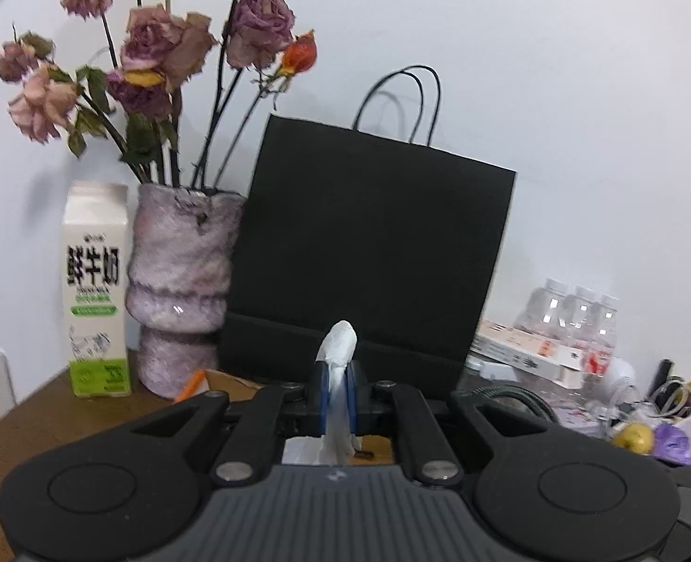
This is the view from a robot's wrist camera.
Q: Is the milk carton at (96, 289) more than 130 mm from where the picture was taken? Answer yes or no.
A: yes
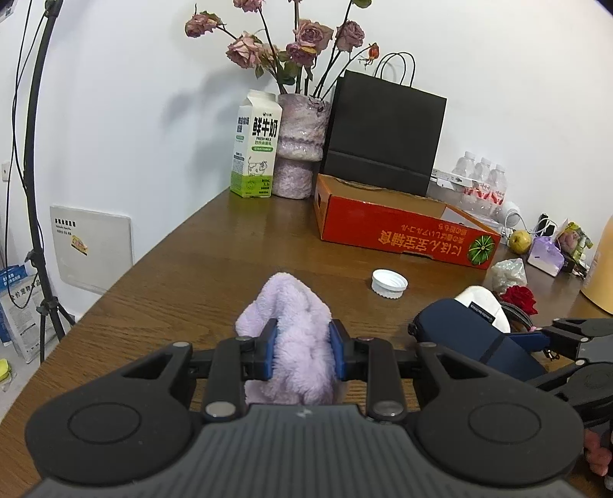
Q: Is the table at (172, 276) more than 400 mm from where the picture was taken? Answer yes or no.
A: no
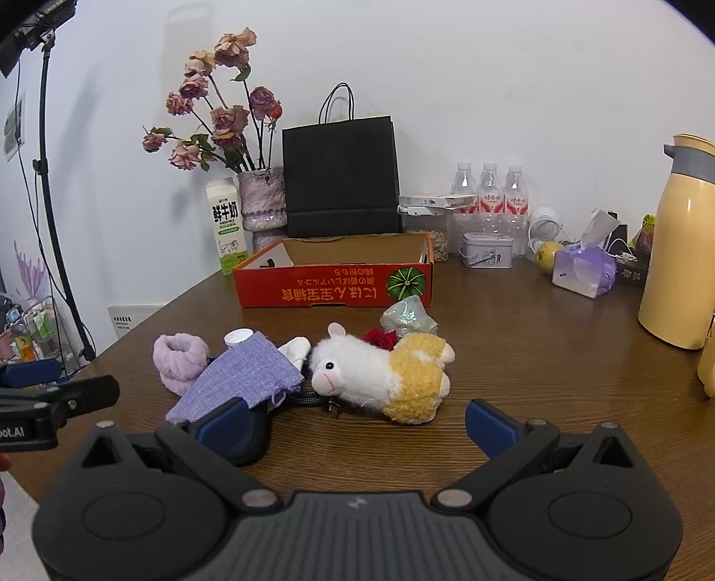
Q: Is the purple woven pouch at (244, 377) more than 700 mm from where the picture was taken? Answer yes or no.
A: no
